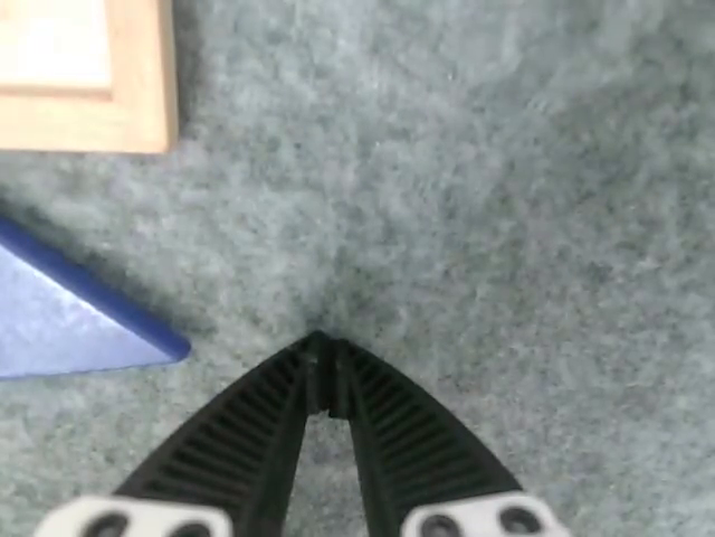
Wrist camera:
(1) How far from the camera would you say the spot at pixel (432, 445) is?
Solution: 9.0cm
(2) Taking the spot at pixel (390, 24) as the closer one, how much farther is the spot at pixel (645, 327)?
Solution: 2.2cm
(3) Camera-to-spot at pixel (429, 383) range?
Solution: 13.1cm
